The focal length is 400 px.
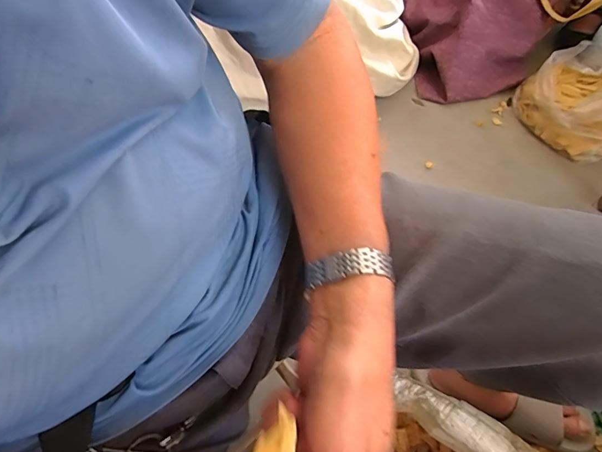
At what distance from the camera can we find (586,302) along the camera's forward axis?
250mm

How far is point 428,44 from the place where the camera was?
102.0 centimetres

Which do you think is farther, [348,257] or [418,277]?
[418,277]

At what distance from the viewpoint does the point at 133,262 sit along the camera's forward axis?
0.21 m

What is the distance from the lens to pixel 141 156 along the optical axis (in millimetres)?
219

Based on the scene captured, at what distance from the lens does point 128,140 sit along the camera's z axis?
208 mm

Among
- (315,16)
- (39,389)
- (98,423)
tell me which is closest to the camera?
(39,389)

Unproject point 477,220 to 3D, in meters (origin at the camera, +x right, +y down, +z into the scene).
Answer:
(0.131, -0.004, 0.290)

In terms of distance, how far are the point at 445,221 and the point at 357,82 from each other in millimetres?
122

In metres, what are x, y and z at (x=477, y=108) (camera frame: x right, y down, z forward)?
(0.439, -0.291, 0.970)

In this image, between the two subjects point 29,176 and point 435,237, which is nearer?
point 29,176

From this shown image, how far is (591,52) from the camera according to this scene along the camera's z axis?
0.91 m

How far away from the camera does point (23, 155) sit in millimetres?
176

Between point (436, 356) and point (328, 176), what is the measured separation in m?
0.18

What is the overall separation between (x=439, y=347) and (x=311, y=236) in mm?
149

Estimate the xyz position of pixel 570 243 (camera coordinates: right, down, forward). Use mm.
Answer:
(183, 12, 260)

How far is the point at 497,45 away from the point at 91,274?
3.406 feet

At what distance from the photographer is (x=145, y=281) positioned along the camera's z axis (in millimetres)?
218

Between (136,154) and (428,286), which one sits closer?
(136,154)

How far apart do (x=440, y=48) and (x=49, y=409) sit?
1.03 metres

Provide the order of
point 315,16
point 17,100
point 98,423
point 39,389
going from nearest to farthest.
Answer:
point 17,100 → point 39,389 → point 98,423 → point 315,16

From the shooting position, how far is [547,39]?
1058 millimetres
